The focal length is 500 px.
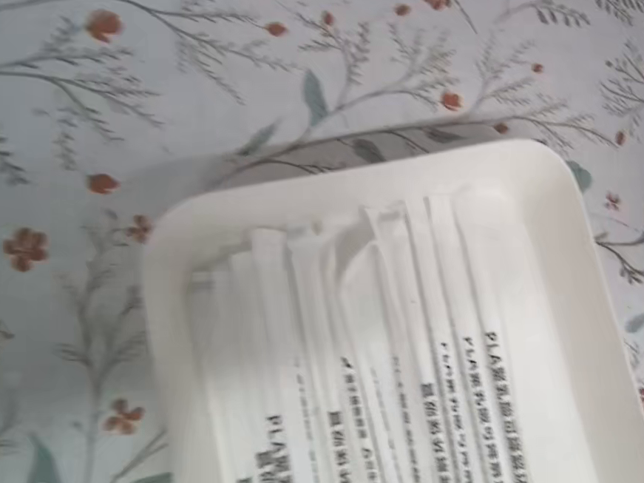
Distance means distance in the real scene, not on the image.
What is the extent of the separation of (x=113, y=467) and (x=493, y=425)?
15.8cm

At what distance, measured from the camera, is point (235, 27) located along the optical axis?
26.8cm

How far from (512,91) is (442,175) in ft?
0.273

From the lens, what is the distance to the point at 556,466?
0.689 ft

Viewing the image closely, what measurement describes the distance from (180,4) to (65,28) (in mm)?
52

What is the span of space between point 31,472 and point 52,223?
9.5cm

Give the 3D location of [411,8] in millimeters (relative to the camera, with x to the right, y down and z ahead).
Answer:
(51, -120, 274)

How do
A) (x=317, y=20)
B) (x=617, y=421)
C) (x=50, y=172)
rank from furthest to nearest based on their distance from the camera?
(x=317, y=20), (x=50, y=172), (x=617, y=421)

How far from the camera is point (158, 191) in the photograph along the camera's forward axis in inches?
9.73

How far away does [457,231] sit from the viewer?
0.768 feet

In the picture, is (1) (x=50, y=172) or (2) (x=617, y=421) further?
(1) (x=50, y=172)

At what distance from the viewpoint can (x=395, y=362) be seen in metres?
0.217

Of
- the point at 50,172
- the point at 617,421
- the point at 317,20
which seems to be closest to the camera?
the point at 617,421

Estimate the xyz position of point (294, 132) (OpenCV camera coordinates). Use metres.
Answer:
(-0.011, -0.050, 0.256)

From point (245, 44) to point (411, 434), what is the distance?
0.637 feet

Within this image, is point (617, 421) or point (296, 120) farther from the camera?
point (296, 120)

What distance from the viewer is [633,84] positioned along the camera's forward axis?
0.884 ft

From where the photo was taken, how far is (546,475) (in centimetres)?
20.8

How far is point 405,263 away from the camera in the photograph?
22.9cm

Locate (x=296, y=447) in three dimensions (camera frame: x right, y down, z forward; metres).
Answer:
(-0.009, 0.081, 0.213)

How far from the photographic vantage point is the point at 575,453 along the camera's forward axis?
0.213 metres

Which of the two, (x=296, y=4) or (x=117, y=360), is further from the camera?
(x=296, y=4)

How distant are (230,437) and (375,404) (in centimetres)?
6.0
